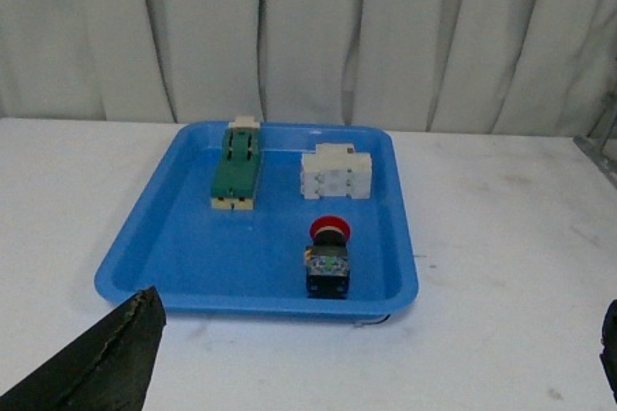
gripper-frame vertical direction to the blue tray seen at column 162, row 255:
down
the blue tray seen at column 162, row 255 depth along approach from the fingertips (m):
0.328
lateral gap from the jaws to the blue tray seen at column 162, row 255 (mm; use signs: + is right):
-160
